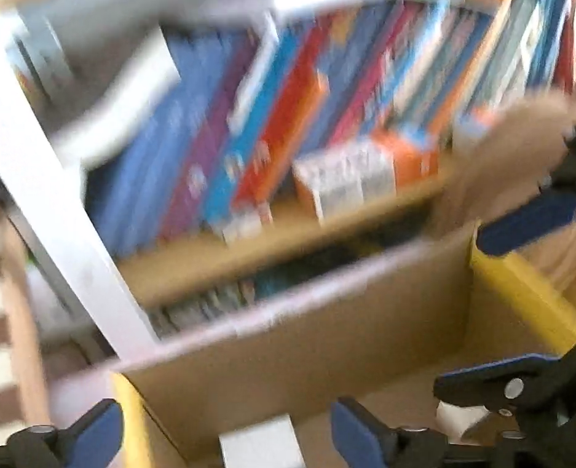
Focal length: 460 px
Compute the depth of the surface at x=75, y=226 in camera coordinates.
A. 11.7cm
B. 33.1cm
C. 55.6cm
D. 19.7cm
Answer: B
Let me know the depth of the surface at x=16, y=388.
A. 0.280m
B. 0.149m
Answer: A
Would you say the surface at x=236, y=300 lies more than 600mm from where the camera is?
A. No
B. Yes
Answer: A
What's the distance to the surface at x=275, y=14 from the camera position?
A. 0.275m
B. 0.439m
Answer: A
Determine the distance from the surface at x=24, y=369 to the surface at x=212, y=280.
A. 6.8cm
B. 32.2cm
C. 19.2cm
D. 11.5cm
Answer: C
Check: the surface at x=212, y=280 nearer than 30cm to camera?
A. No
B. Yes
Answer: A
